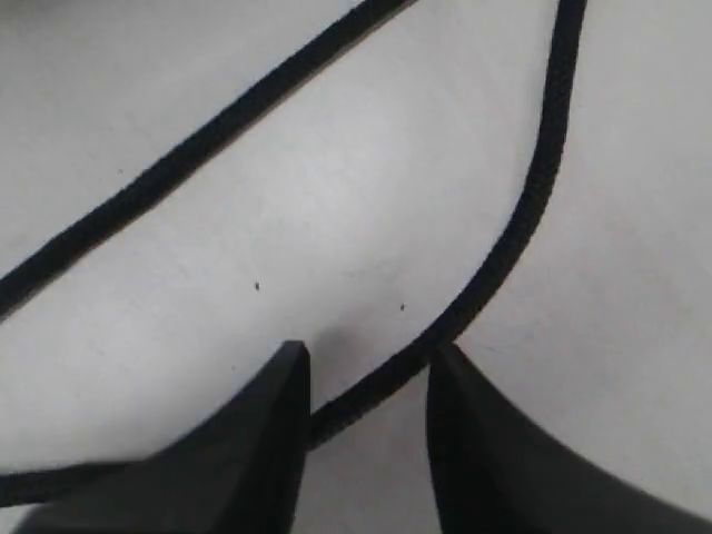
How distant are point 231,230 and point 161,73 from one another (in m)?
0.05

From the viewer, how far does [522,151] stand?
148mm

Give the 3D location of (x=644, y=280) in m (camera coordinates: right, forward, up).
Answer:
(0.076, 0.146, -0.009)

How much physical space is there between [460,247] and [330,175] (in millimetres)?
39

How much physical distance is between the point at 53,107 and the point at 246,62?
0.165 ft

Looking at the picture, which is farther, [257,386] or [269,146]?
[269,146]

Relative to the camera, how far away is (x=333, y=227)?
0.468 ft

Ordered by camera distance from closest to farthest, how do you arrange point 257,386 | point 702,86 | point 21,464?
point 257,386 → point 21,464 → point 702,86

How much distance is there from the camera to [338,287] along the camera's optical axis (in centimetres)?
14.1

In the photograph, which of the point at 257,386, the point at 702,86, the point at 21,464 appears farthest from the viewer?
the point at 702,86

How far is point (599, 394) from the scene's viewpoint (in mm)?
141

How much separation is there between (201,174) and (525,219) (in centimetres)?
8.6

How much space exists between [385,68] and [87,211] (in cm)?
8.6

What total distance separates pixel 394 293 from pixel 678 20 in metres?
0.11

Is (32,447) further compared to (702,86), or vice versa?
(702,86)

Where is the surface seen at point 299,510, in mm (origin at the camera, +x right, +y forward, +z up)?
(-13, 133, -64)

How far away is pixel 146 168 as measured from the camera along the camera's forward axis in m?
0.14

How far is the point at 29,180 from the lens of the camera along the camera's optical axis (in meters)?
0.14

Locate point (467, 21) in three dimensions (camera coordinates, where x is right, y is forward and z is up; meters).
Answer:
(0.031, 0.152, 0.062)

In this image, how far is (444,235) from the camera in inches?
5.68

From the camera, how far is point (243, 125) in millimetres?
143

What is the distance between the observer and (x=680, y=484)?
14.0 centimetres

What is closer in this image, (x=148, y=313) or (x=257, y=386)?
(x=257, y=386)
